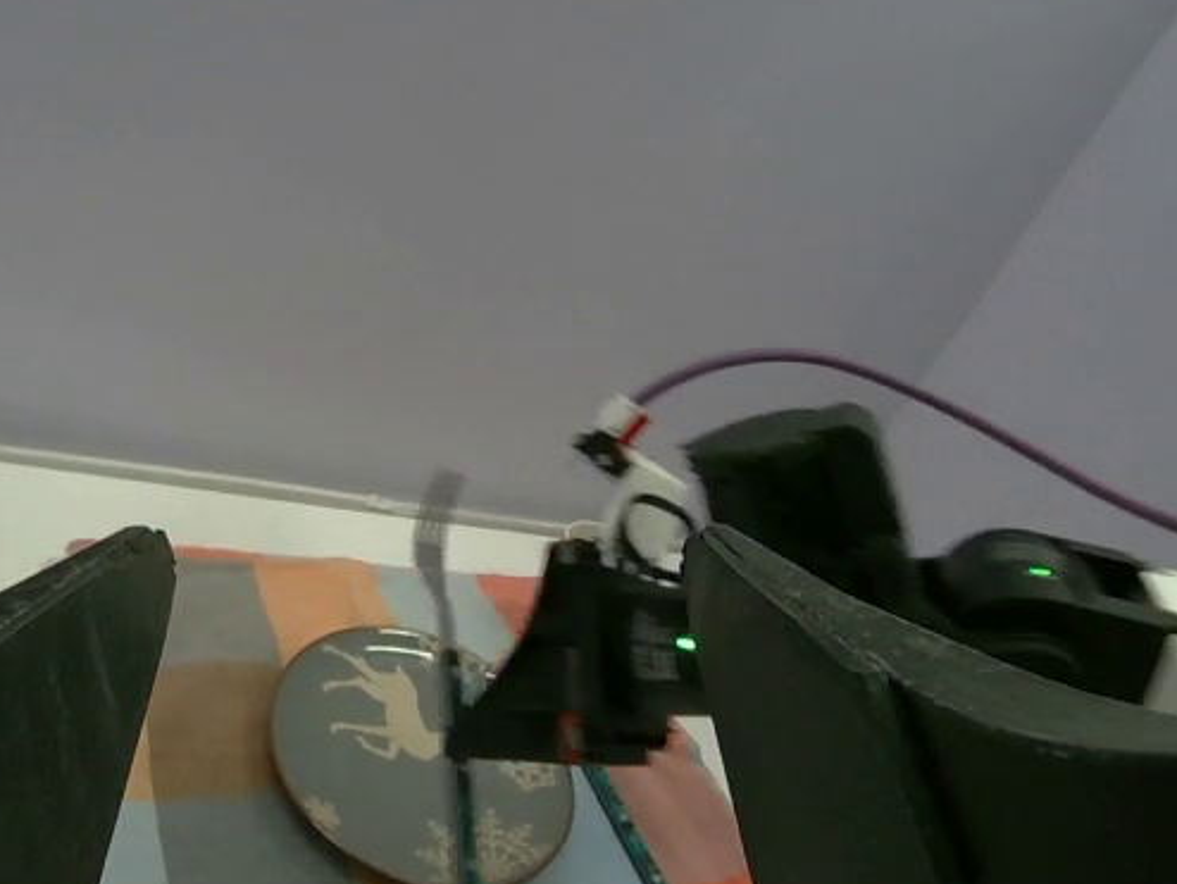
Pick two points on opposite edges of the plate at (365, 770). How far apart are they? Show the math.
Real size ≈ 20.3 cm
Opposite edges: (296, 656), (522, 878)
Size in pixels = √((522 − 296)² + (878 − 656)²) = 317 px
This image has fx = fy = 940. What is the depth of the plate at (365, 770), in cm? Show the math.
Depth = focal length × real size / size in pixels = 940 × 20.3 / 317 = 60.2 cm
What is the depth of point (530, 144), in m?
0.728
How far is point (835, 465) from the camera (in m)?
0.325
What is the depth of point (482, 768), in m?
0.625
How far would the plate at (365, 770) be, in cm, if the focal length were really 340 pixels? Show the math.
Depth = focal length × real size / size in pixels = 340 × 20.3 / 317 = 21.8 cm
